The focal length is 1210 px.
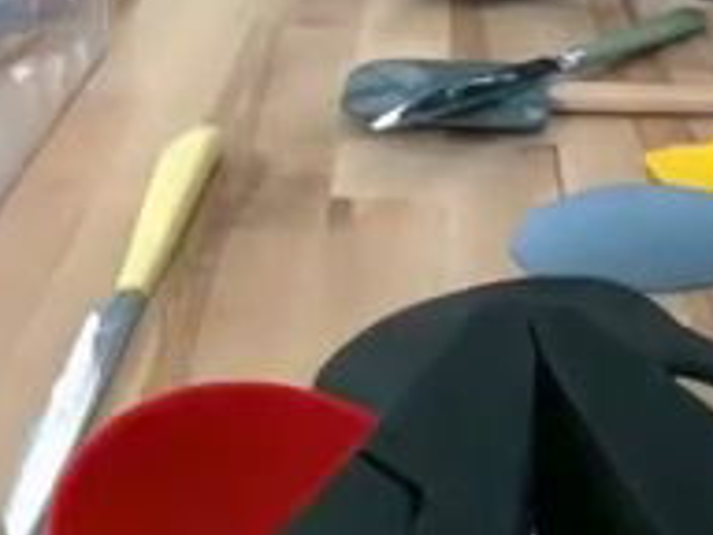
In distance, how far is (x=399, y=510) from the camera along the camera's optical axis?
0.070 m

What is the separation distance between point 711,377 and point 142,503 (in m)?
0.132

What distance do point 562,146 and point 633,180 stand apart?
2.5cm

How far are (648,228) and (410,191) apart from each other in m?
0.068

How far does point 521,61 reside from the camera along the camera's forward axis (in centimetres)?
40.8

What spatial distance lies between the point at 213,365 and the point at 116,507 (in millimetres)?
65

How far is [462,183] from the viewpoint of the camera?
0.352 meters

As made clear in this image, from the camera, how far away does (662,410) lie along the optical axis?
8.3 centimetres

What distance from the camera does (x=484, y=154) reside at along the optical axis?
0.362 meters

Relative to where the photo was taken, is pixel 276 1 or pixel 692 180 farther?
pixel 276 1

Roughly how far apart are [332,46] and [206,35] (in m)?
0.046

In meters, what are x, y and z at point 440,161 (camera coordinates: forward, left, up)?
(0.360, -0.025, 0.032)

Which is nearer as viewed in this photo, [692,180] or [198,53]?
[692,180]

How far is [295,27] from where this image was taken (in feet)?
1.404

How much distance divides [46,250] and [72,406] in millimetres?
62

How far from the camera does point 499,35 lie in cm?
42.3

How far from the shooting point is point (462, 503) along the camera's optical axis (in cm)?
7.0

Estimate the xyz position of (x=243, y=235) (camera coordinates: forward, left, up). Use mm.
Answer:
(333, 31, 9)

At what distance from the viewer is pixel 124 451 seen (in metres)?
0.232

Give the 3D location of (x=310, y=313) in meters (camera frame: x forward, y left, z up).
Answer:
(0.306, 0.011, -0.011)
